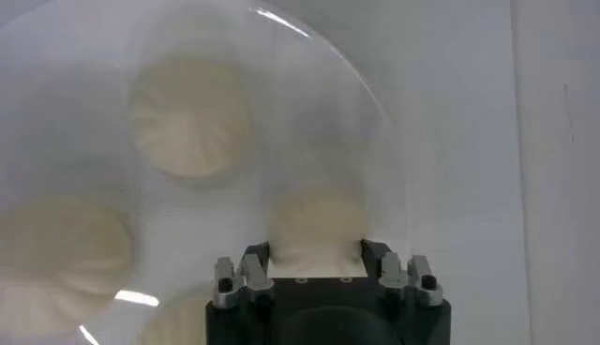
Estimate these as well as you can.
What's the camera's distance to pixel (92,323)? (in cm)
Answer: about 20.2 centimeters
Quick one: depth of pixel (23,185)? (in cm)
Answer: about 18.8 centimeters
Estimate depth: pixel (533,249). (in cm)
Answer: about 30.6 centimeters
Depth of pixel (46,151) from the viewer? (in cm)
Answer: about 19.2 centimeters
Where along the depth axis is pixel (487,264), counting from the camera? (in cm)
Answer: about 29.2 centimeters
